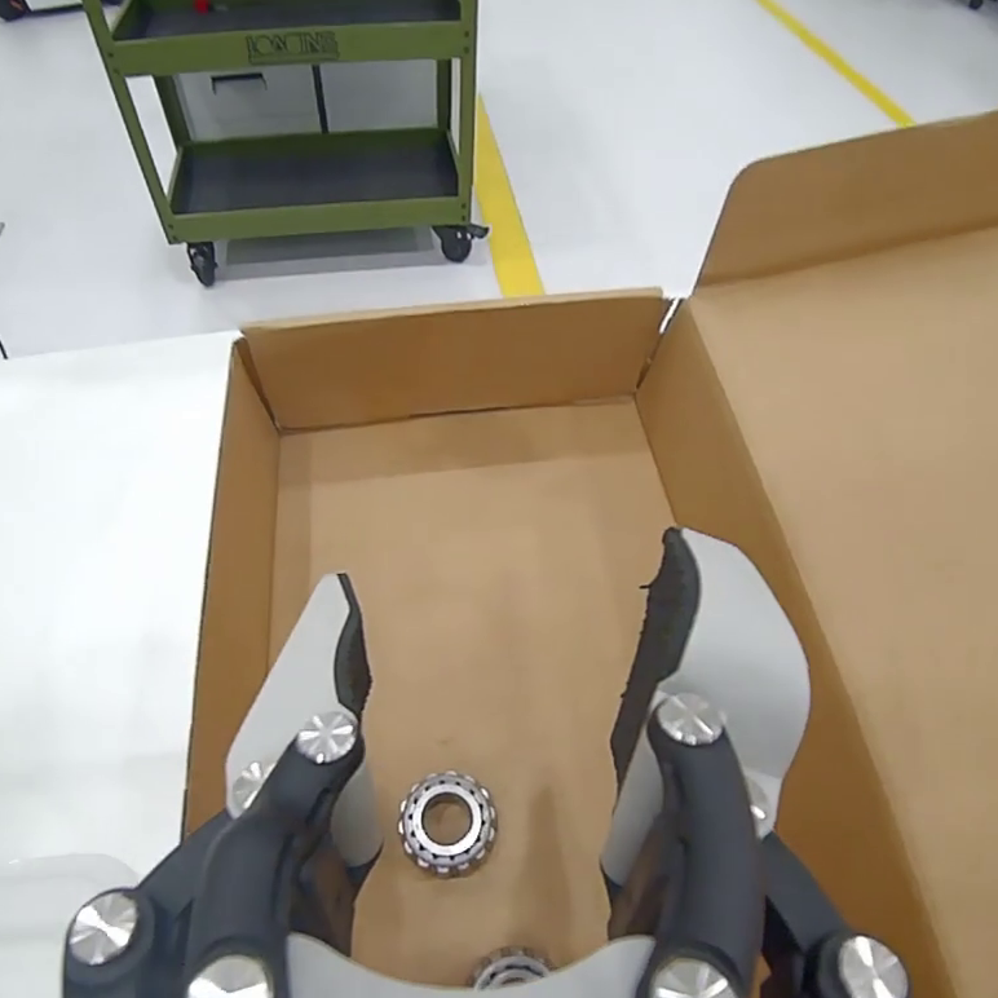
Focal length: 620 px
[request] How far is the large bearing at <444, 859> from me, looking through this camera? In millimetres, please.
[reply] About 220 mm.
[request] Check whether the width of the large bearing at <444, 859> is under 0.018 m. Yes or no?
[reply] No.
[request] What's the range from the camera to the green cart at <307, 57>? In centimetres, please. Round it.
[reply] About 104 cm.
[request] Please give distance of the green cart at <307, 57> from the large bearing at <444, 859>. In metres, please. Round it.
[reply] About 1.34 m.
